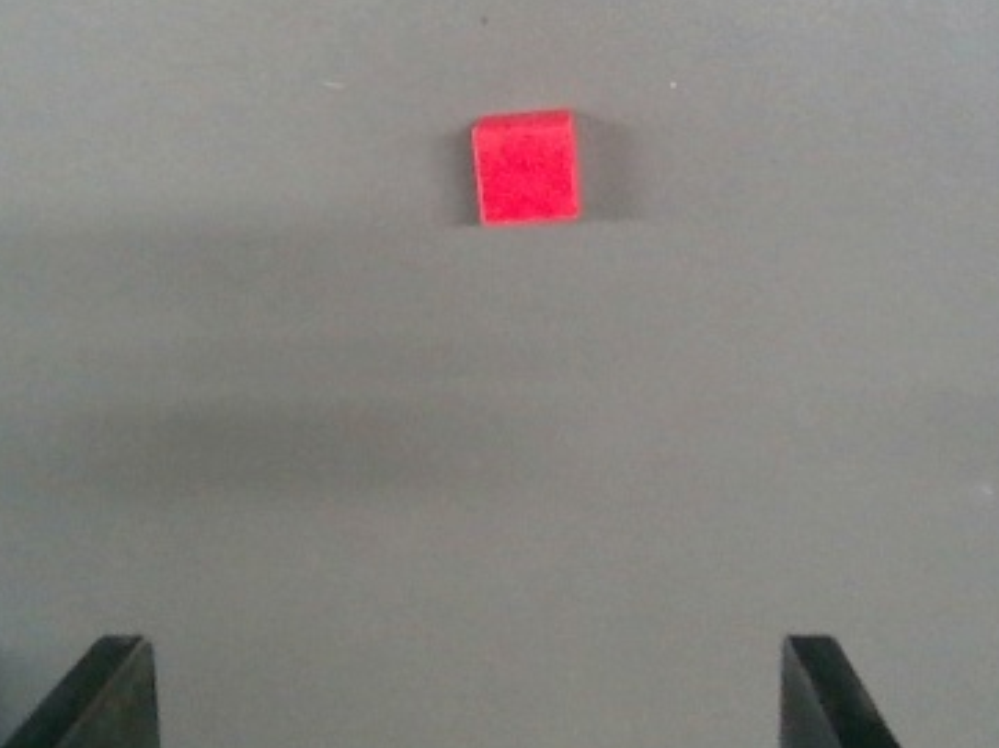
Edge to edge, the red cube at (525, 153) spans 3.6 centimetres.
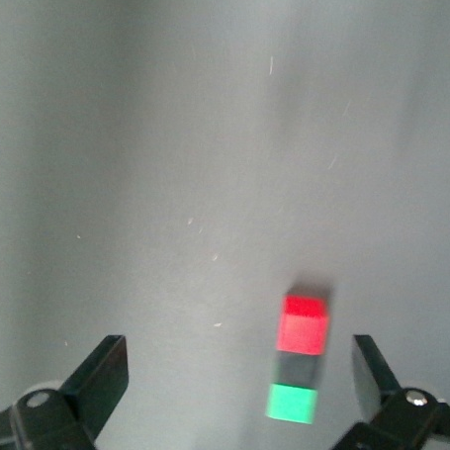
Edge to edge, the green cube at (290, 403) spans 4.5 centimetres.
